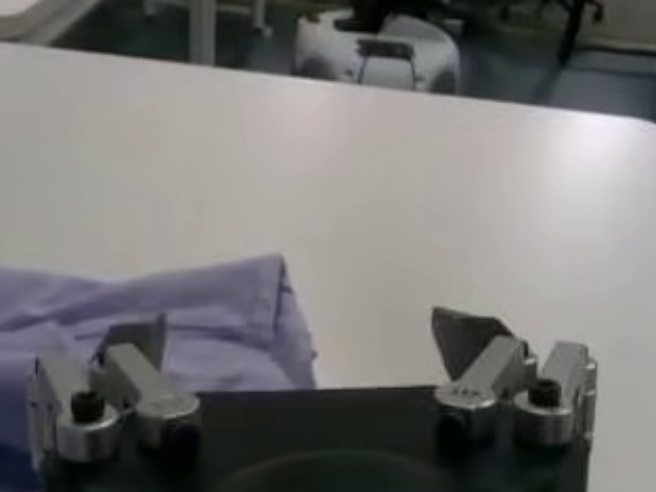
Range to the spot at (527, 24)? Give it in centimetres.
368.2cm
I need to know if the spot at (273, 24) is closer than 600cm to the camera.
yes
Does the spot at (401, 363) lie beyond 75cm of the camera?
no
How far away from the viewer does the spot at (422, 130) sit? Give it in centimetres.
51.4cm
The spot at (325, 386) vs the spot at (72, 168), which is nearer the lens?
the spot at (325, 386)
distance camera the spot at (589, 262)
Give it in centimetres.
39.9cm
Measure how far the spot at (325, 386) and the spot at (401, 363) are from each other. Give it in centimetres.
3.9cm
